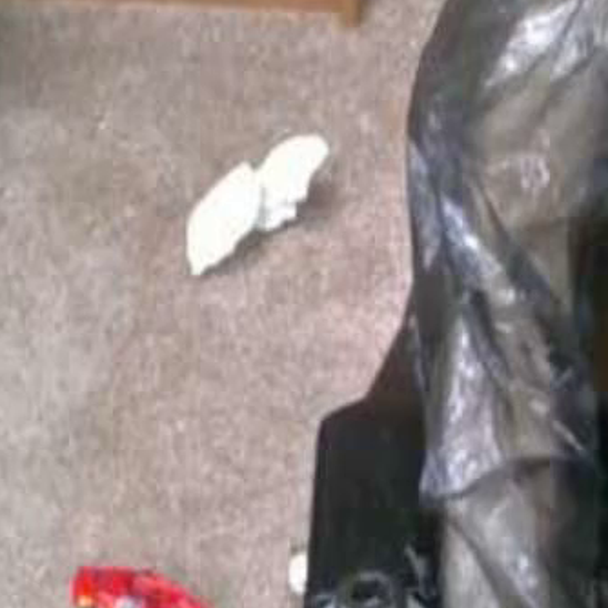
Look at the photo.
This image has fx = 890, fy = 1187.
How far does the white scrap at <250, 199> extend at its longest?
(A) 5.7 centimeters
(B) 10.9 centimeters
B
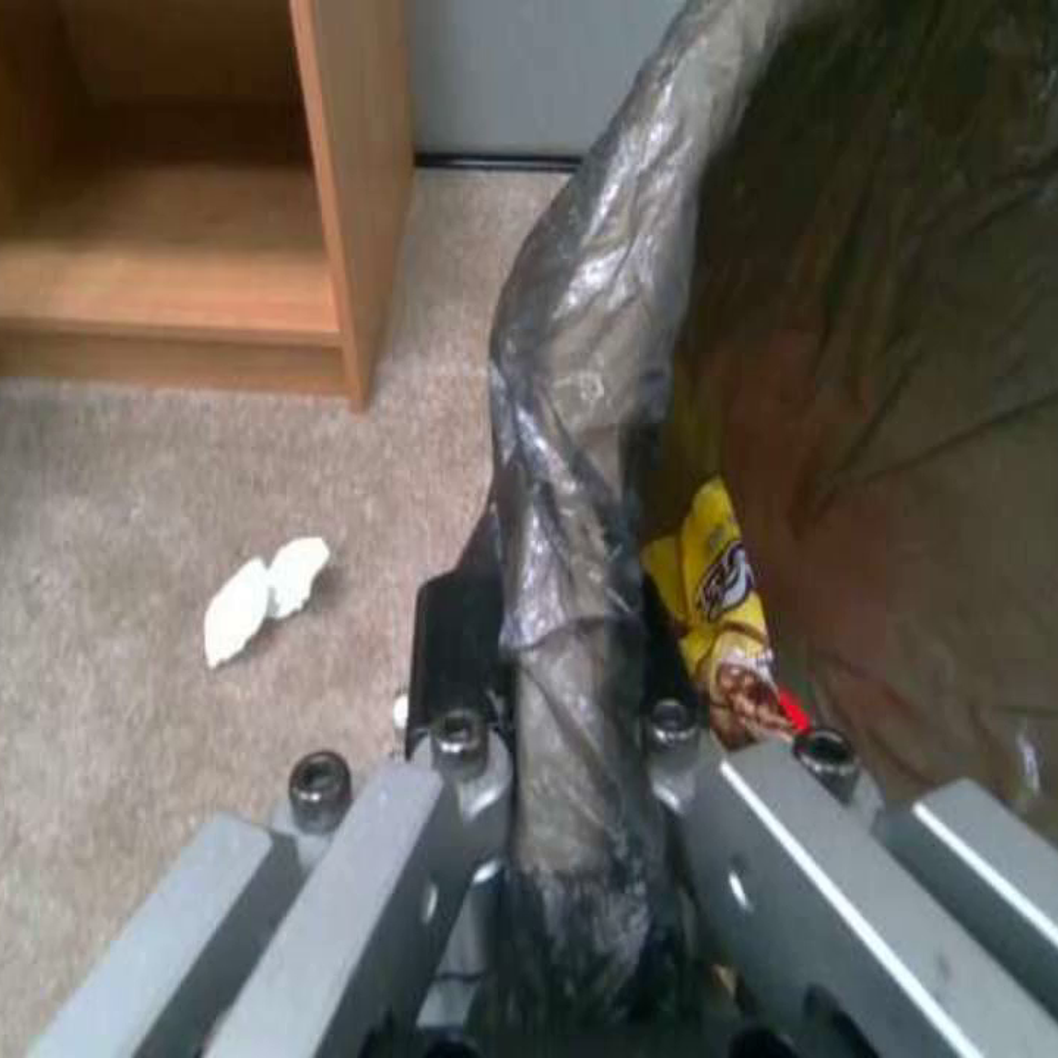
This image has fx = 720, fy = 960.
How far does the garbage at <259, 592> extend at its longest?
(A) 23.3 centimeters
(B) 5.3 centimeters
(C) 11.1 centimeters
C
